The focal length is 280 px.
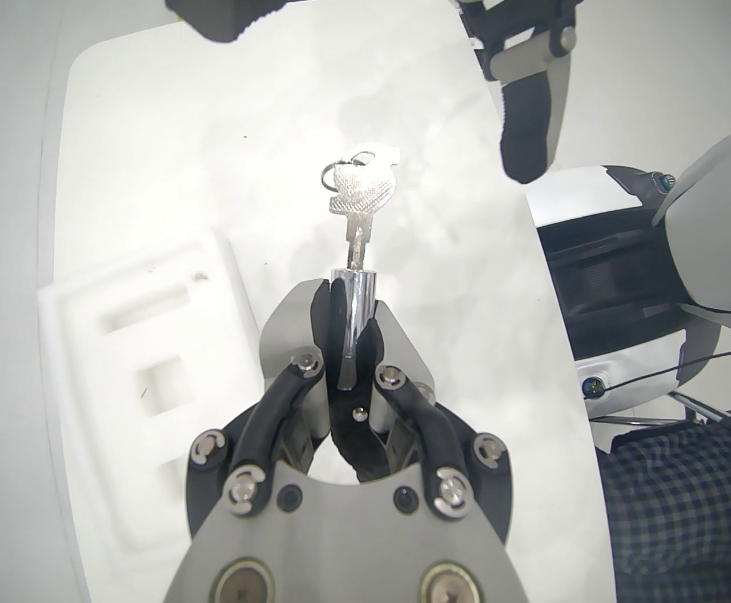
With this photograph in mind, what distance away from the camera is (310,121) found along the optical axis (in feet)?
1.157

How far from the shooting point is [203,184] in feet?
1.102

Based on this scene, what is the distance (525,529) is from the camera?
0.931ft

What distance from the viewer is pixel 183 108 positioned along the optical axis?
0.351 m

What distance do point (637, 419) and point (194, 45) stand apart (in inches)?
44.50

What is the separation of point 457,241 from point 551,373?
19.0cm

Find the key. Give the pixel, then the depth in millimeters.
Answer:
[361, 192], 103 millimeters

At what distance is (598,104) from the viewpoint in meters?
1.084

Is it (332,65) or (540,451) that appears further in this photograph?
(332,65)

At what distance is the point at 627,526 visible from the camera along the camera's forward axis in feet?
1.095

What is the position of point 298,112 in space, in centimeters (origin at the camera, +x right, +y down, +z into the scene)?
(-6.9, -25.8, 35.4)

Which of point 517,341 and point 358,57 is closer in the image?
point 517,341

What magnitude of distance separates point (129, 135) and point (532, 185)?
0.798 metres

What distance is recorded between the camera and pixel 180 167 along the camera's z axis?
1.109ft

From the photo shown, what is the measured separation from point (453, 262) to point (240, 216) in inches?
10.42

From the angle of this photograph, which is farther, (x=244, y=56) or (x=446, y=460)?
(x=244, y=56)

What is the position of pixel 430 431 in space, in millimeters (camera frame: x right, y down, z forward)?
(21, 33, 71)

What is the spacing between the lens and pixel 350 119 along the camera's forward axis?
0.354 metres

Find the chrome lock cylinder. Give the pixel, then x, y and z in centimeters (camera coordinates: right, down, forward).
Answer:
(361, 297), at (0.4, -0.3, 10.5)
